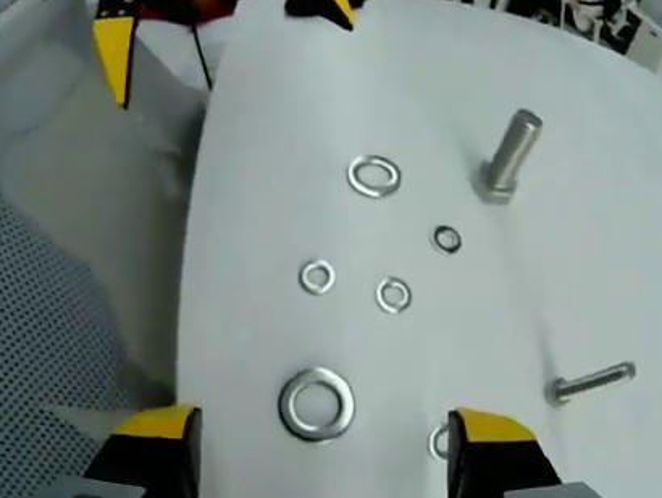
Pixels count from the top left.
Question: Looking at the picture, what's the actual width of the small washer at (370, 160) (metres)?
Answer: 0.035 metres.

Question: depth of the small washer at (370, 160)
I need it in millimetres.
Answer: 224 millimetres.

